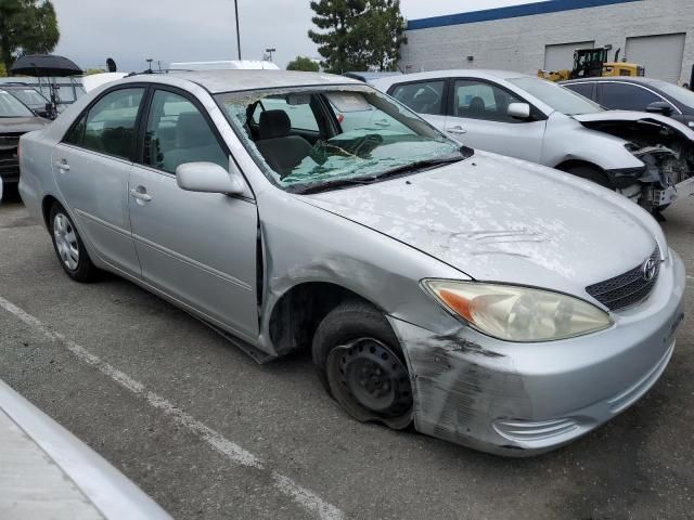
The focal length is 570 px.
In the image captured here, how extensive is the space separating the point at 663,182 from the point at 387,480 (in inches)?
173

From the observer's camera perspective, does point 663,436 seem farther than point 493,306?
Yes

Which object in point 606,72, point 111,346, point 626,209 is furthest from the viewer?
point 606,72

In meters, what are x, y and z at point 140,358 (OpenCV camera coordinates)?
(-1.21, 0.57, 3.34)

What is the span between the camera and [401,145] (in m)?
3.29

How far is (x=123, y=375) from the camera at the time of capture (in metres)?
3.16

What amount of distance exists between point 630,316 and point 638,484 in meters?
0.67

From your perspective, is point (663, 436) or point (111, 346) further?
point (111, 346)

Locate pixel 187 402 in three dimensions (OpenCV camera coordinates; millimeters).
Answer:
(-812, 724, 2895)

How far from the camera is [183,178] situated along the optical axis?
266 cm

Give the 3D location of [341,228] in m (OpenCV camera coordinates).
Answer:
(-0.02, -0.13, 2.39)

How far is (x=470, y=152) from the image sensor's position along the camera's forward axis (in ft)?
11.6

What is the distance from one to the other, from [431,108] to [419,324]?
489cm

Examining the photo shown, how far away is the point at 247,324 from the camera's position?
9.52ft

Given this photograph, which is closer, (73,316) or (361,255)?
(361,255)

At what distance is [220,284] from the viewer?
116 inches

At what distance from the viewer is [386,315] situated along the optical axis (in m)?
2.28

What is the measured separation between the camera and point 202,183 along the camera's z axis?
267 cm

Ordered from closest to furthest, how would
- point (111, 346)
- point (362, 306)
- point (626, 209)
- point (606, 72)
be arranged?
point (362, 306)
point (626, 209)
point (111, 346)
point (606, 72)

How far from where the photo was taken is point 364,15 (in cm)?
3572

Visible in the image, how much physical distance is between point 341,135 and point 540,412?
2.02 metres

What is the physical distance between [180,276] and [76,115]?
173cm

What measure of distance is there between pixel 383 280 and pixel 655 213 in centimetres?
516
